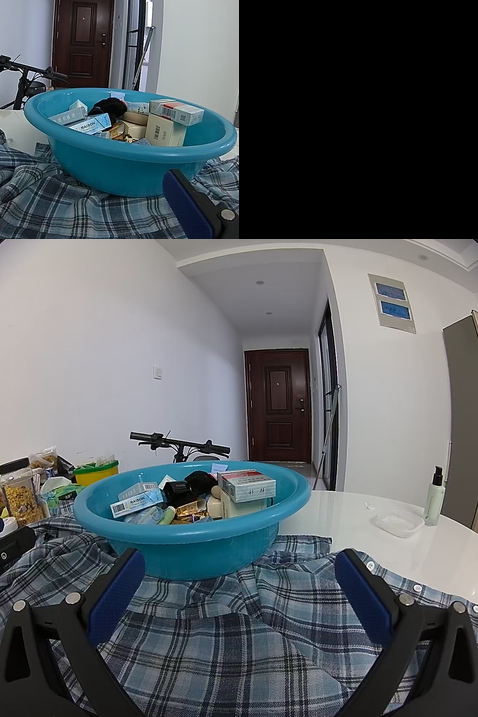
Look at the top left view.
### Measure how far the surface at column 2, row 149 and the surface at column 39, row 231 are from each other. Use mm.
140 mm

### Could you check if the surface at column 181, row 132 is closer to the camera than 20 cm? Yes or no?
no

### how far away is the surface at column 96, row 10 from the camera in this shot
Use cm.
377.1 cm

